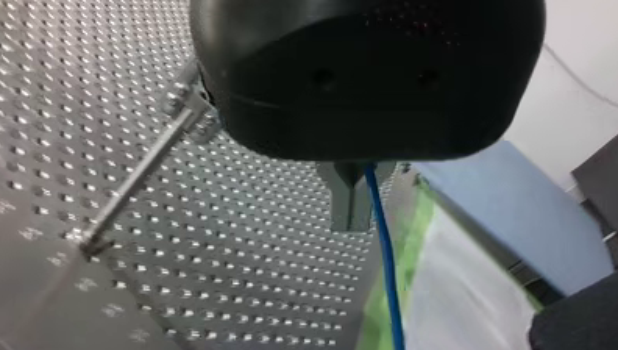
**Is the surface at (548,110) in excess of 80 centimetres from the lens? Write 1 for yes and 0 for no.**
1

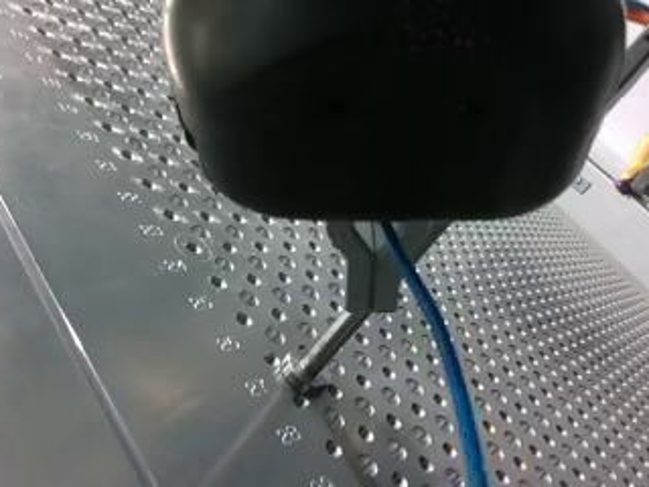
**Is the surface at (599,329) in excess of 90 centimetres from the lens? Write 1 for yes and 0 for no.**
0

